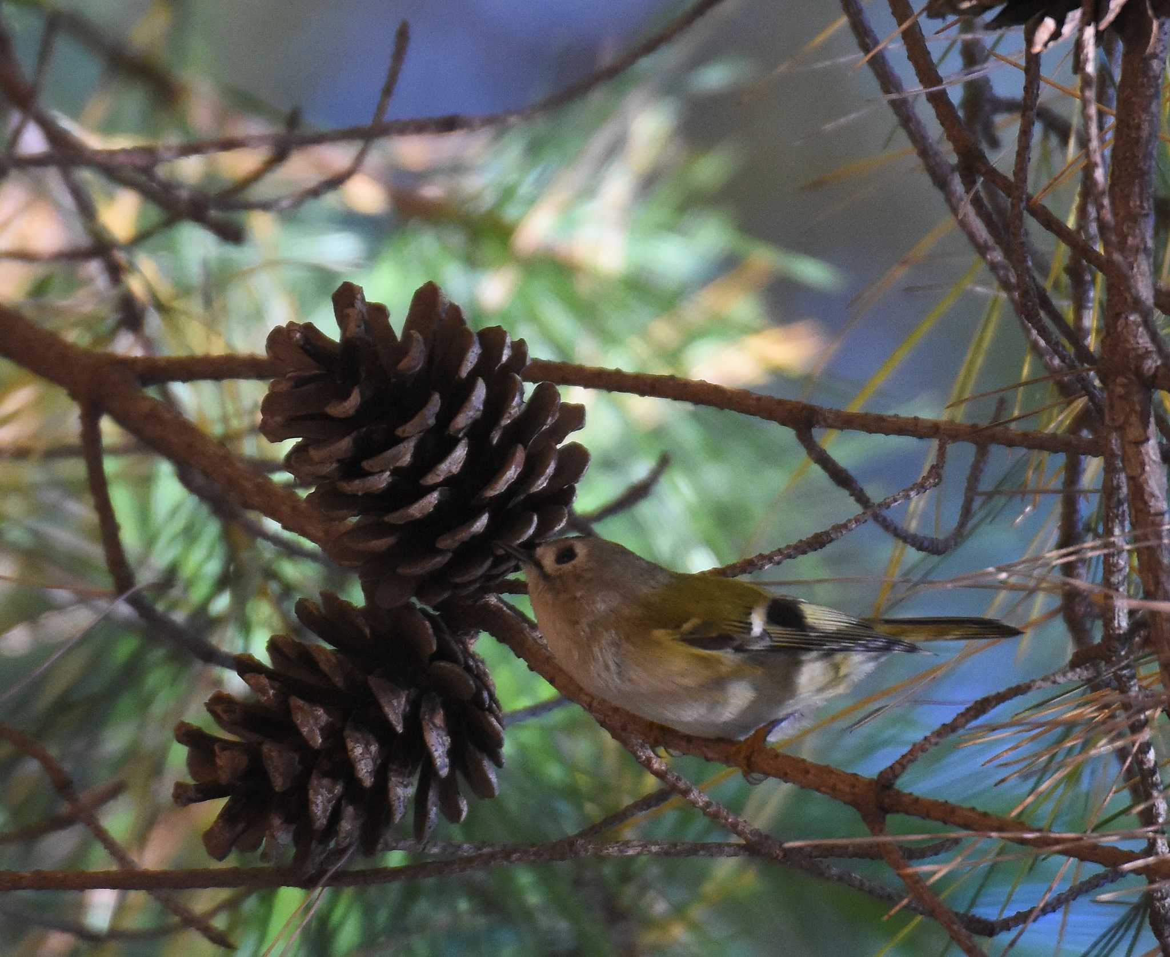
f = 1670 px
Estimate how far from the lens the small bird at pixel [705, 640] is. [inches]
13.0 in.
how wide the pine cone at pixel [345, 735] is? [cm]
5.4 cm.
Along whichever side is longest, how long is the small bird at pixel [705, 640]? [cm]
9.5 cm.
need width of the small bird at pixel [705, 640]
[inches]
1.2 in.
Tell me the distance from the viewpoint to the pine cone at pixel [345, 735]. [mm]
265 mm.
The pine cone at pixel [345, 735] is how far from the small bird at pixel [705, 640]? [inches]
3.5 in.
